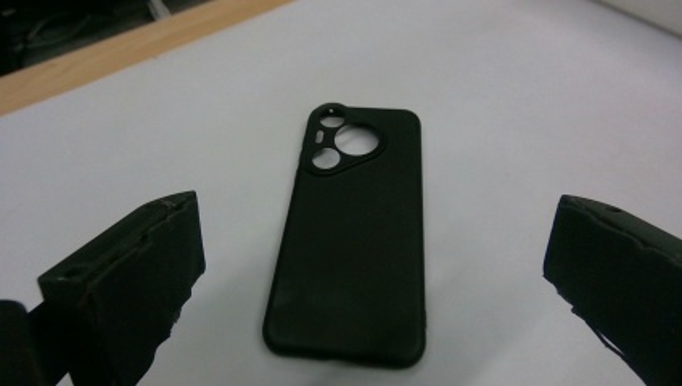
Query: Is the black phone case at (354, 242) nearer the camera than the spot at pixel (137, 113), or is it the reverse? Format: JSON
Result: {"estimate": "black phone case at (354, 242)"}
Query: Let me know the depth of the spot at pixel (135, 188). Give it in centimetres. A rough figure will do. Format: JSON
Result: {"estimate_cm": 22}
Query: depth of the spot at pixel (61, 28)
Give it in centimetres. A rough figure will do. Format: JSON
Result: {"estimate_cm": 149}
Query: Depth estimate for the spot at pixel (509, 129), please. Give it in centimetres. A rough figure will do. Format: JSON
Result: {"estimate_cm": 24}
Query: Which one is deeper in the image, the spot at pixel (501, 32) or the spot at pixel (198, 161)? Format: JSON
Result: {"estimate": "spot at pixel (501, 32)"}
Query: Distance of the spot at pixel (382, 156) from camera < 30 cm? Format: JSON
Result: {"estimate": true}
